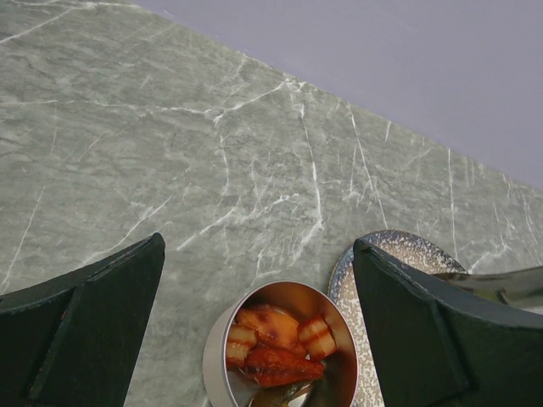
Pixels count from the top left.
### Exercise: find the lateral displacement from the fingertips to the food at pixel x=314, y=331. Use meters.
0.043 m to the right

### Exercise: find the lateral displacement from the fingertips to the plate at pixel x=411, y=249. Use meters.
0.192 m to the right

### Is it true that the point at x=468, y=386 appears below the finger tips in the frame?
Yes

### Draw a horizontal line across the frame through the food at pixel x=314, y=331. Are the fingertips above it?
Yes

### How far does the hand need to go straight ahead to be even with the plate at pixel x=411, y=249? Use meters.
Around 0.155 m

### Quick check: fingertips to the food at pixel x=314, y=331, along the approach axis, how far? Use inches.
Around 0.7 in

